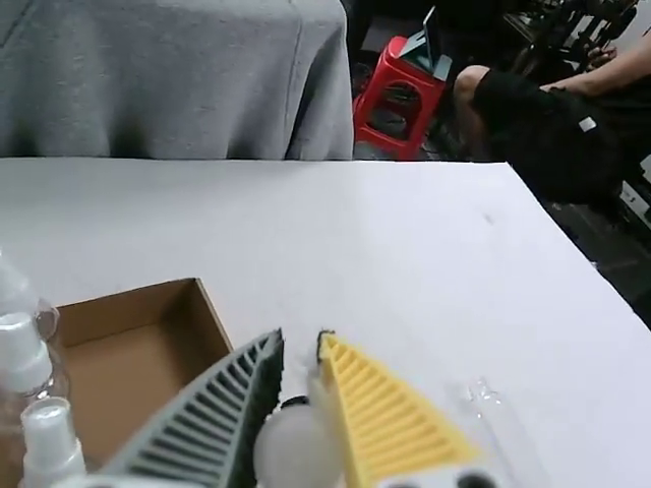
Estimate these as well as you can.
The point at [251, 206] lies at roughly 19.6 inches from the camera.
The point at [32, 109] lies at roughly 17.5 inches from the camera.
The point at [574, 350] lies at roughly 19.3 inches from the camera.
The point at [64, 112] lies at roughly 17.9 inches from the camera.
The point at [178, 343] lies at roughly 14.5 inches from the camera.
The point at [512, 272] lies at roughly 21.2 inches from the camera.
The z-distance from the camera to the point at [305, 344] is 16.3 inches.
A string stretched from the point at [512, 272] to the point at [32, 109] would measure 21.1 inches.
